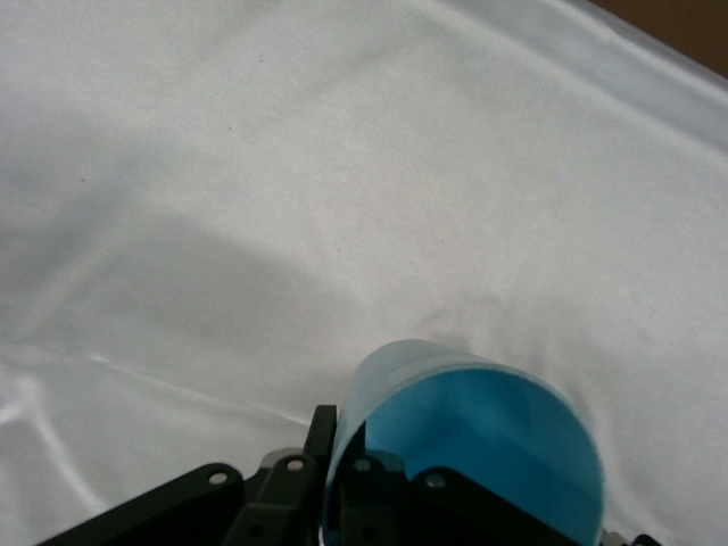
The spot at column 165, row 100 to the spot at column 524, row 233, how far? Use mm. 259 mm
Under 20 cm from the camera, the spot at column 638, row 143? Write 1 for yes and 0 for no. 0
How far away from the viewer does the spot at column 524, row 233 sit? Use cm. About 31.5 cm.
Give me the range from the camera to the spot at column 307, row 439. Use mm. It's roughly 136 mm from the lens.
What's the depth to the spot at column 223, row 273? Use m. It's 0.304 m away.
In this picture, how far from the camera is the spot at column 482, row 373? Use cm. Estimated at 18.5 cm.
